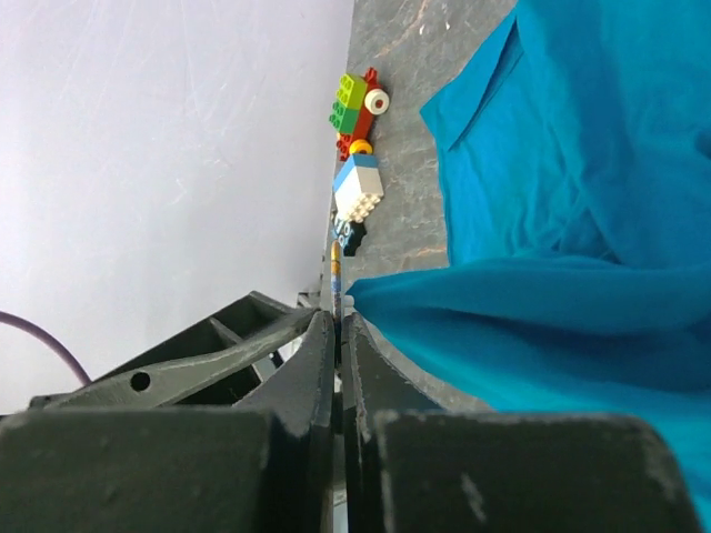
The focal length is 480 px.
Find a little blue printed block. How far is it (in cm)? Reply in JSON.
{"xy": [359, 189], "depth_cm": 56.7}
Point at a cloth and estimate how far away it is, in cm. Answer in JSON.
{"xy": [620, 300], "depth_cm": 22.2}
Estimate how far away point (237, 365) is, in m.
0.175
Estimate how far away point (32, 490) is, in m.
0.031
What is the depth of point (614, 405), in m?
0.217
